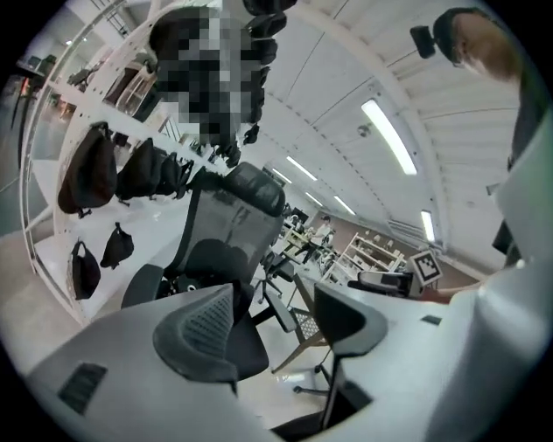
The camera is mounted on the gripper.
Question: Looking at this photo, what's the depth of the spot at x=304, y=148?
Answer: 3.61 m.

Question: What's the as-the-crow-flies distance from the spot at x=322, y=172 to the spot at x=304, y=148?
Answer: 1.14 m.

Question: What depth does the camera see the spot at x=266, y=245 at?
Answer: 0.78 m.

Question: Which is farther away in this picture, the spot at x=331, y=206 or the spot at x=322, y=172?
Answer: The spot at x=331, y=206.

